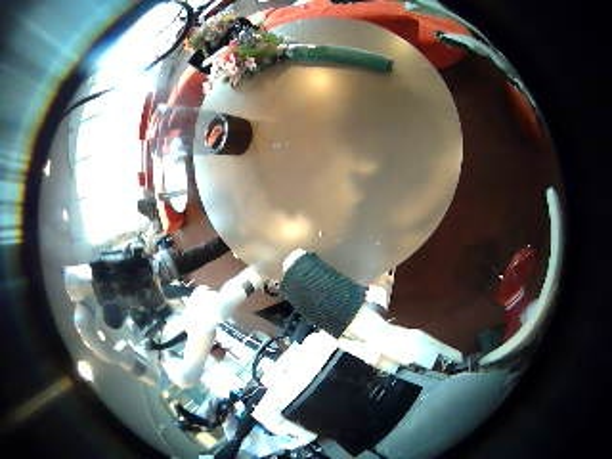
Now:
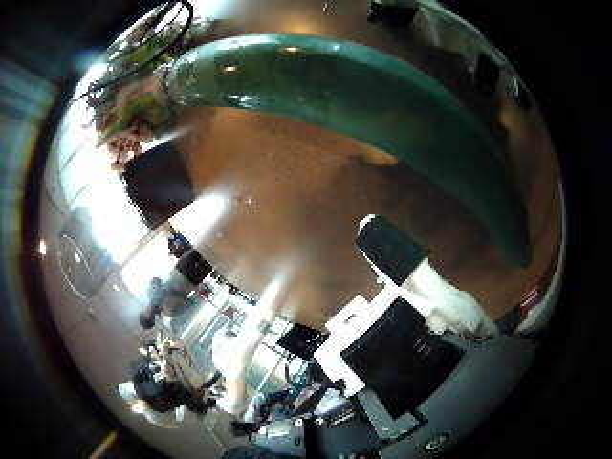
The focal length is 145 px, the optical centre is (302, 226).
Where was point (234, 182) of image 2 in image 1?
[285, 138]
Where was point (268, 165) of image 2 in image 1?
[302, 131]
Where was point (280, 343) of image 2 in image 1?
[258, 313]
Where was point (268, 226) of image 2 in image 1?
[294, 156]
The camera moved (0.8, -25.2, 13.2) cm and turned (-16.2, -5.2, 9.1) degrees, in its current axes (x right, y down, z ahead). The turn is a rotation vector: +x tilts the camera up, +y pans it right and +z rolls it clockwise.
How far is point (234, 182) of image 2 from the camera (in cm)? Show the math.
Same point in image 1: (285, 138)
Lens distortion: too large to triangulate
Estimated depth ≈ 12.7 cm
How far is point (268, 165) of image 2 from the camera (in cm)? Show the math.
Same point in image 1: (302, 131)
Lens distortion: too large to triangulate
Estimated depth ≈ 9.8 cm
